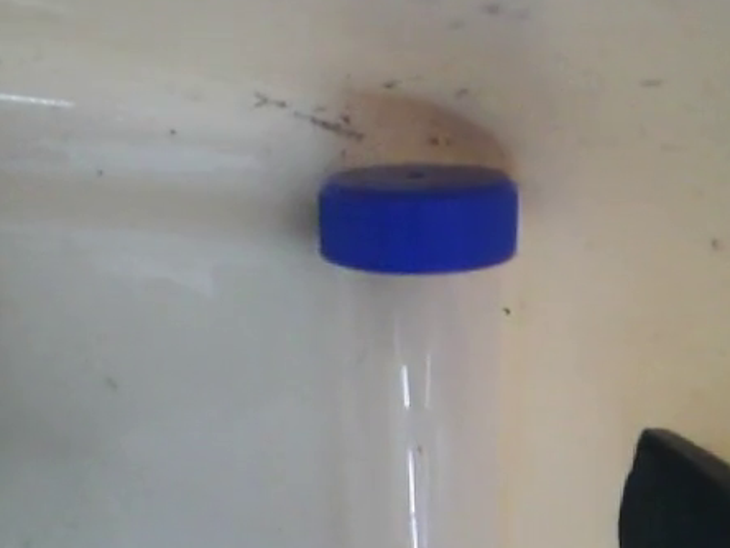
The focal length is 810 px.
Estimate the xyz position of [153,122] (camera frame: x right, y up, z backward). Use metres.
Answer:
(-0.037, 0.026, -0.139)

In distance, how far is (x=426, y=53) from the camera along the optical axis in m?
0.160

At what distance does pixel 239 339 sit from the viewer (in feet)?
0.488

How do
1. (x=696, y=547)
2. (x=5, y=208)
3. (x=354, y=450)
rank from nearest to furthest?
(x=696, y=547), (x=5, y=208), (x=354, y=450)

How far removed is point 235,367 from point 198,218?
2.9 centimetres

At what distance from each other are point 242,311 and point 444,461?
5.6 centimetres

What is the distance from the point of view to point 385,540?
16.9cm

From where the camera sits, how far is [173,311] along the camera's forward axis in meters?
0.144

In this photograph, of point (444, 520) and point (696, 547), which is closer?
point (696, 547)

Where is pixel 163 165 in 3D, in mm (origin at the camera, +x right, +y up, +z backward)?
(-36, 19, -141)

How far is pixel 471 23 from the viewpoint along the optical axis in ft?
0.537

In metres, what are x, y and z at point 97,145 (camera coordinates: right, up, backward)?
(-0.046, 0.022, -0.136)

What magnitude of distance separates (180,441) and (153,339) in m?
0.019

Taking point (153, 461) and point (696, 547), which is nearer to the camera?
point (696, 547)

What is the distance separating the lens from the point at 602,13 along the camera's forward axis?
17.8cm

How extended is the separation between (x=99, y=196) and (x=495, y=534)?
0.111 metres

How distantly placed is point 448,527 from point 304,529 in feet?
0.110

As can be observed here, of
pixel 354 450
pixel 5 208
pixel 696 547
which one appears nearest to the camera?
pixel 696 547

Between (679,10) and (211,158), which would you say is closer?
(211,158)

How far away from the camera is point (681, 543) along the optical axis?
109 millimetres

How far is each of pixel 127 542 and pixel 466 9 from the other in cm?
12.0

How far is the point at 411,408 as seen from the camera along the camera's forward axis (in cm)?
16.7

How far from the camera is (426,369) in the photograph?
0.550 feet
